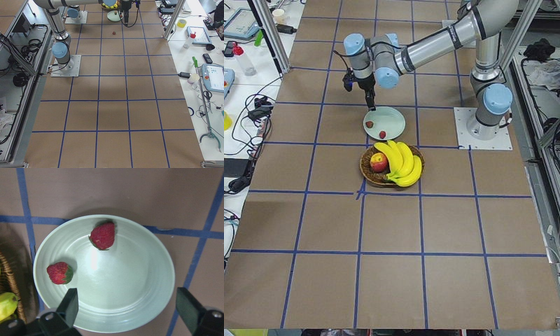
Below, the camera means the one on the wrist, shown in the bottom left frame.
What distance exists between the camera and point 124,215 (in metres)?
0.210

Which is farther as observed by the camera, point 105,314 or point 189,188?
point 105,314

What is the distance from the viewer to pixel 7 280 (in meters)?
0.227

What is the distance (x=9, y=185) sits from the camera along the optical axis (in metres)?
0.205

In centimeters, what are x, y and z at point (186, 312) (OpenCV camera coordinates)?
(5.4, 4.6, 12.3)

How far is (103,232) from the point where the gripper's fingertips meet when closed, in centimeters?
7.4

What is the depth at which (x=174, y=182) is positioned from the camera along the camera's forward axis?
0.188m

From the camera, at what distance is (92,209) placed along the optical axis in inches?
8.26

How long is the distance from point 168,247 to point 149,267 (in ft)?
0.126

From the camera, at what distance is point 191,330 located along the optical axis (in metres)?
0.112

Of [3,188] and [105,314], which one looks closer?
[3,188]

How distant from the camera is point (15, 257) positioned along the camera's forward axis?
0.823 feet

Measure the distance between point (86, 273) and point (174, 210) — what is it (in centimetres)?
15.1

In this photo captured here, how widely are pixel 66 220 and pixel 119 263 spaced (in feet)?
0.311

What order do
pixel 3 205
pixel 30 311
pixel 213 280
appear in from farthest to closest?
pixel 30 311
pixel 213 280
pixel 3 205

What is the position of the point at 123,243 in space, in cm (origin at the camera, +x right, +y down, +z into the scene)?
(1.1, -1.1, 22.0)

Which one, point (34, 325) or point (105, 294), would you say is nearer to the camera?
point (34, 325)

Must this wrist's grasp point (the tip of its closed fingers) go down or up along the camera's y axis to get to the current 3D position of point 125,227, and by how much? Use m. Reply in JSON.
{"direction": "up", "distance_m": 0.068}

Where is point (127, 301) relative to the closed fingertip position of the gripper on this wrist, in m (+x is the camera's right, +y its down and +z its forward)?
(0.009, 0.042, 0.106)

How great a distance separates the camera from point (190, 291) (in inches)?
10.11

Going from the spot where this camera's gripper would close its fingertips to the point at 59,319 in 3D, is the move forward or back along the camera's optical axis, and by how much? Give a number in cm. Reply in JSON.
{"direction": "back", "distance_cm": 6.2}

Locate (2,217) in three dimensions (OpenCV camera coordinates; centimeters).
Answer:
(-15.5, -4.7, 22.5)

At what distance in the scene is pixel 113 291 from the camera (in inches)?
10.22

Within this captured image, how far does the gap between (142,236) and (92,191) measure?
8.1 cm

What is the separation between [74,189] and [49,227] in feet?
0.213

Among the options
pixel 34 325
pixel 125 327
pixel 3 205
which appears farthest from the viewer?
pixel 125 327

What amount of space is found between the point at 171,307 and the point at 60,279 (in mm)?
186
